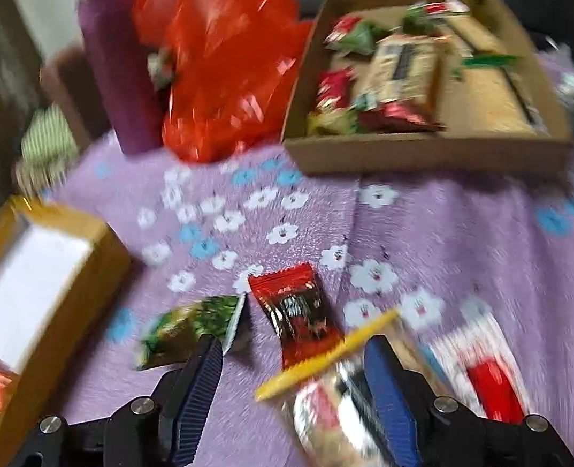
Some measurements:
distance between the surface at [288, 220] and the surface at [437, 288] - 4.3 inches
the surface at [157, 189] distance from the surface at [338, 337] - 8.8 inches
the surface at [153, 444] z distance from camera - 2.4 inches
sensor-to-surface at [104, 144] distance - 16.2 inches
the surface at [157, 189] distance to camera - 11.5 inches
